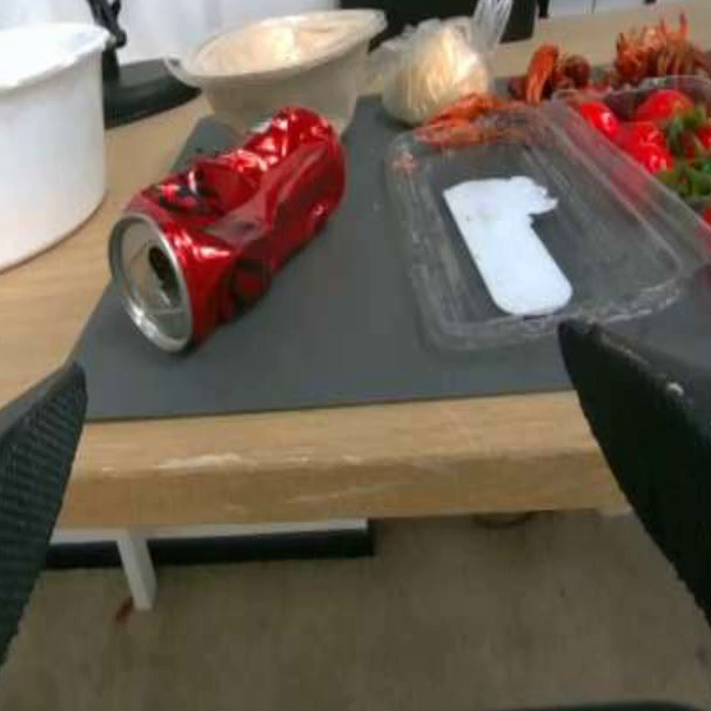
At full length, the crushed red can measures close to 5.4 inches.
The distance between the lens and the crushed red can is 10.1 inches.
